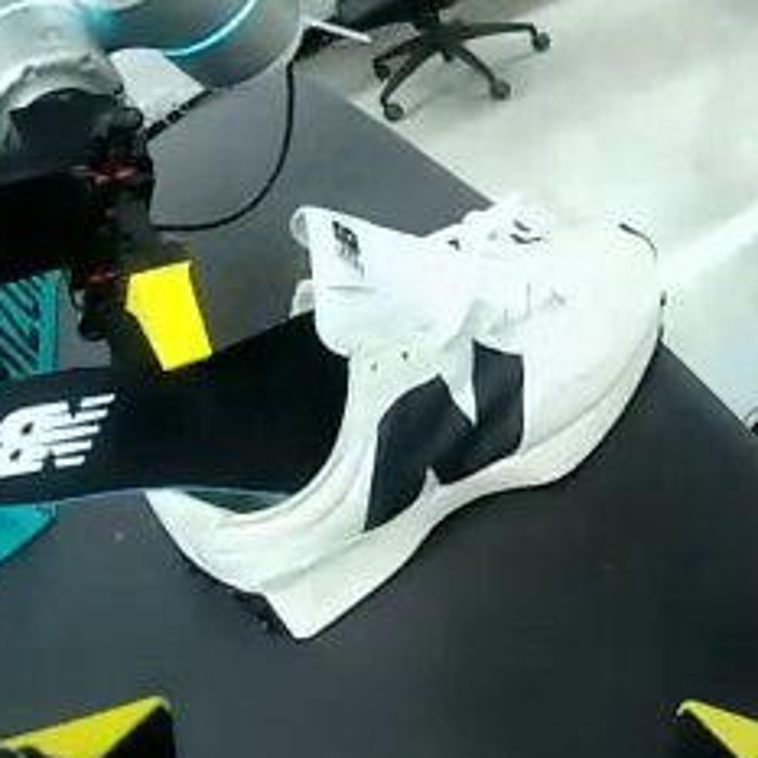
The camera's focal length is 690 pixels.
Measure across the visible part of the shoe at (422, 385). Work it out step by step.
Real size ≈ 24.4 cm
Edge pixels: (293, 635), (513, 210)
Size in the image = √((513 − 293)² + (635 − 210)²) = 479 px
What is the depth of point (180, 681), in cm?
36.6
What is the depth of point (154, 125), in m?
2.86
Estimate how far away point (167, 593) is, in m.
0.40
